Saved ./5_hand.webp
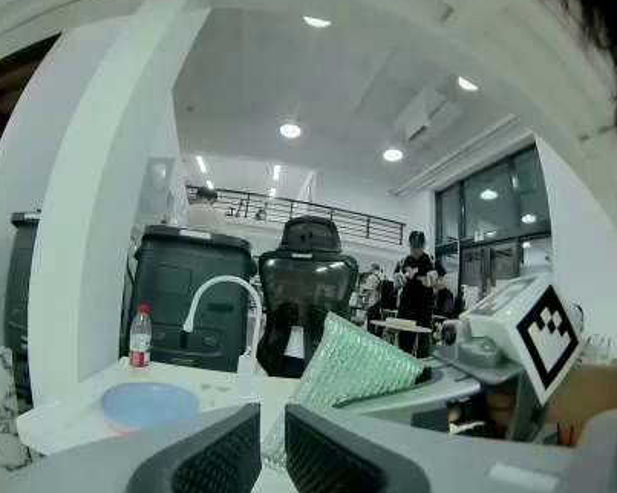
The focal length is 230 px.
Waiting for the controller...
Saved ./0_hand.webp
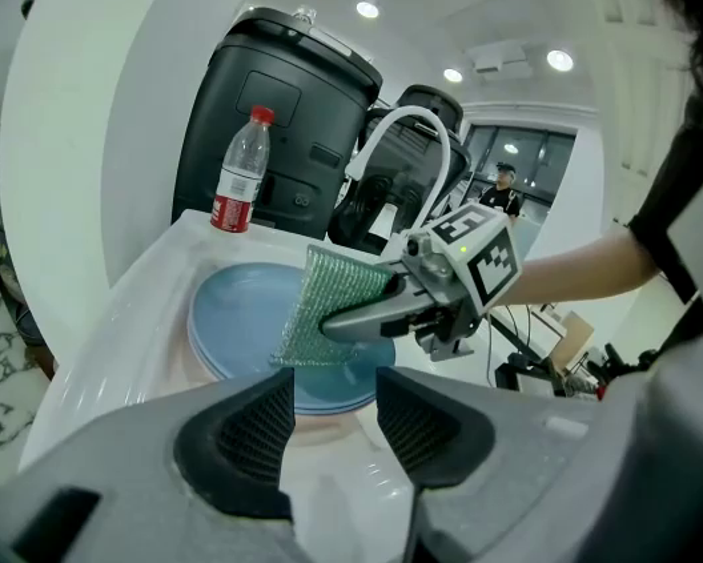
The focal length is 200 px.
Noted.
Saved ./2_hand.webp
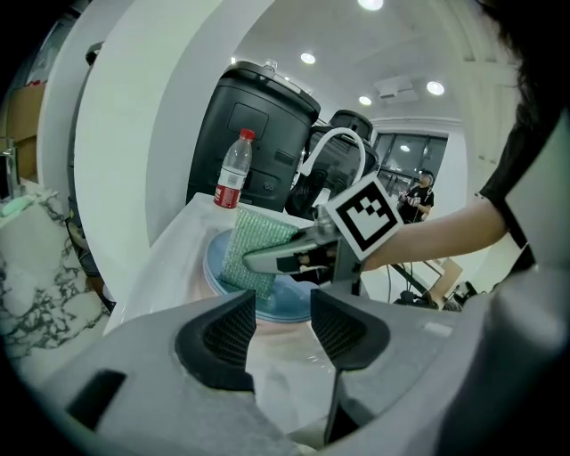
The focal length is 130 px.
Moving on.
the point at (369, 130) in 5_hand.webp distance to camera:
574 centimetres.
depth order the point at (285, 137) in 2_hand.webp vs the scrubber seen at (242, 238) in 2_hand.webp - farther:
The point at (285, 137) in 2_hand.webp.
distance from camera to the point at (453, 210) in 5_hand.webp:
596 centimetres.
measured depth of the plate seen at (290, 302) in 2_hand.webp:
21 centimetres.
